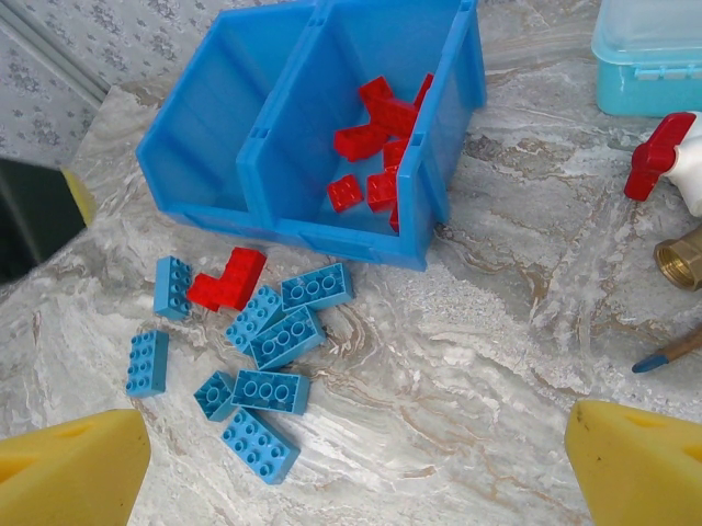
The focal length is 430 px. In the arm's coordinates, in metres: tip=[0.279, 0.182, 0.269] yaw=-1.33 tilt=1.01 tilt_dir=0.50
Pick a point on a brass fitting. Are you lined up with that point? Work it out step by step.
Brass fitting: at (682, 258)
Spot straight below the gripper: (494, 476)
Error right in the image ≈ 0.150 m
Error up in the image ≈ 0.127 m
Image right, in the arm's axes = (cos(yaw), sin(yaw)) = (cos(-1.33), sin(-1.33)) = (0.238, -0.971)
Image up, in the arm's axes = (-sin(yaw), cos(yaw)) = (0.971, 0.238)
Move = error right × image right + error up × image up = 0.150 × (0.238, -0.971) + 0.127 × (0.971, 0.238) = (0.159, -0.115) m
Target = tip + move = (0.279, 0.182) + (0.159, -0.115) = (0.438, 0.067) m
Distance to move = √(0.159² + (-0.115)²) = 0.196 m
Lined up (within 0.02 m)? 0.196 ≥ 0.02, so no
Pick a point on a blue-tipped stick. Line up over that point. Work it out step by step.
Blue-tipped stick: at (669, 351)
Spot straight below the gripper: (494, 476)
Error right in the image ≈ 0.125 m
Error up in the image ≈ 0.068 m
Image right, in the arm's axes = (cos(yaw), sin(yaw)) = (cos(-1.33), sin(-1.33)) = (0.238, -0.971)
Image up, in the arm's axes = (-sin(yaw), cos(yaw)) = (0.971, 0.238)
Move = error right × image right + error up × image up = 0.125 × (0.238, -0.971) + 0.068 × (0.971, 0.238) = (0.096, -0.105) m
Target = tip + move = (0.279, 0.182) + (0.096, -0.105) = (0.375, 0.077) m
Distance to move = √(0.096² + (-0.105)²) = 0.142 m
Lined up before the move (within 0.02 m)? 0.142 ≥ 0.02, so no
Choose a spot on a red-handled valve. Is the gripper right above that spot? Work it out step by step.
Red-handled valve: at (658, 153)
Spot straight below the gripper: (494, 476)
Error right in the image ≈ 0.156 m
Error up in the image ≈ 0.202 m
Image right, in the arm's axes = (cos(yaw), sin(yaw)) = (cos(-1.33), sin(-1.33)) = (0.238, -0.971)
Image up, in the arm's axes = (-sin(yaw), cos(yaw)) = (0.971, 0.238)
Move = error right × image right + error up × image up = 0.156 × (0.238, -0.971) + 0.202 × (0.971, 0.238) = (0.233, -0.103) m
Target = tip + move = (0.279, 0.182) + (0.233, -0.103) = (0.512, 0.079) m
Distance to move = √(0.233² + (-0.103)²) = 0.255 m
Lined up (within 0.02 m)? 0.255 ≥ 0.02, so no
